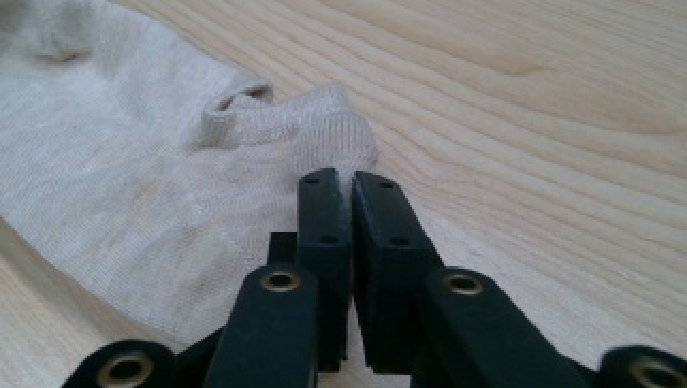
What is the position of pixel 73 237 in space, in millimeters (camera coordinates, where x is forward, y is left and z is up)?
(108, 66, -11)

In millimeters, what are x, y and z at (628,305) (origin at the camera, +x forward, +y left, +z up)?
(132, -77, -30)

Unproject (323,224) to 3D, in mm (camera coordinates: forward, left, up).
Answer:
(80, 4, -5)

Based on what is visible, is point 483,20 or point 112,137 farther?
point 483,20

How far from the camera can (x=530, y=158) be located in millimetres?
160

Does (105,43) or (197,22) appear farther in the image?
(197,22)

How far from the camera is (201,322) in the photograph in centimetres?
9.3

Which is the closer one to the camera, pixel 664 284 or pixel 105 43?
pixel 664 284

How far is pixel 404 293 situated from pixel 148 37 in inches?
5.20

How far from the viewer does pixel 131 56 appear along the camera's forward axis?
15.6 centimetres

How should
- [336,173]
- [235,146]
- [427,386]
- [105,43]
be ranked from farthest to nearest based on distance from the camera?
[105,43]
[235,146]
[336,173]
[427,386]

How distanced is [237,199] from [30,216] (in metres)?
0.06

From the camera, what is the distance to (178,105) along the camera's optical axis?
5.51 inches

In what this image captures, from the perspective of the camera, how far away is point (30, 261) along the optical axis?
13.4cm

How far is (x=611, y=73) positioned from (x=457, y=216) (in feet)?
0.31

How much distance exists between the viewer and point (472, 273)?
74 mm

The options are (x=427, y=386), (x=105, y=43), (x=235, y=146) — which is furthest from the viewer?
(x=105, y=43)

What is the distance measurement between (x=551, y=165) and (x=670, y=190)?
36 mm

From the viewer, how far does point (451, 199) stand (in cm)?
15.0

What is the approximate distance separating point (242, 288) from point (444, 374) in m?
0.03

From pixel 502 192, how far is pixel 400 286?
0.291 ft

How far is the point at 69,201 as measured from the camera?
0.382 feet

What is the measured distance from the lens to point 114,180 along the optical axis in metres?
0.12
